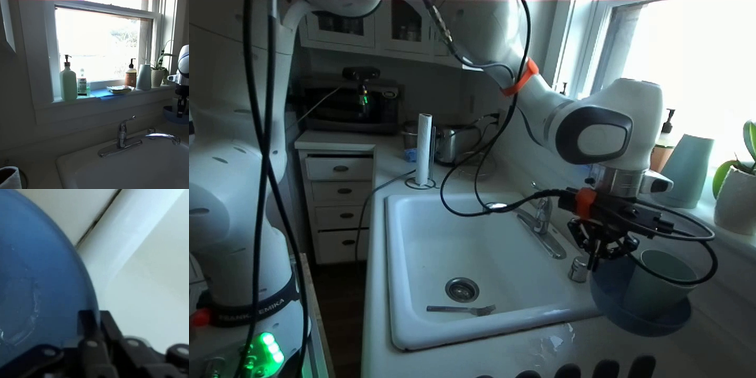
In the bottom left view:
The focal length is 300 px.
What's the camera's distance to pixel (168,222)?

19.0 inches.

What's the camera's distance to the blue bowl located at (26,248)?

7.3 inches.

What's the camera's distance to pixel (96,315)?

6.4 inches.

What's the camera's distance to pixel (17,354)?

8.1 inches.

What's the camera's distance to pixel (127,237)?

11.2 inches.

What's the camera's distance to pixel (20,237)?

7.1 inches.

